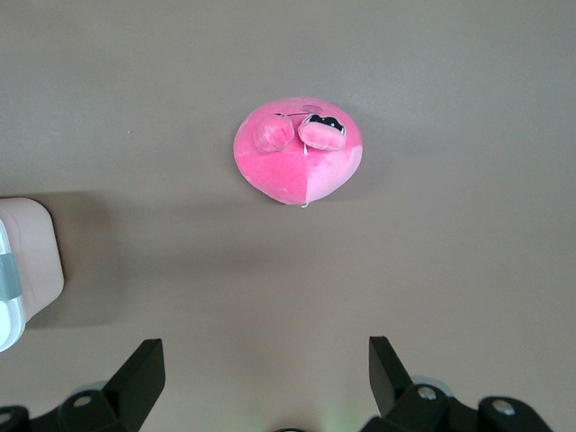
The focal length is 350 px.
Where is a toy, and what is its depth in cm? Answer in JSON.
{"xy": [297, 144], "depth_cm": 42.9}
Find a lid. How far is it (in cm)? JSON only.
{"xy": [13, 317], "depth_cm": 49.4}
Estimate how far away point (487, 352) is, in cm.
64.3
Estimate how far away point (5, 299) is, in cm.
47.9
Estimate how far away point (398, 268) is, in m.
0.62
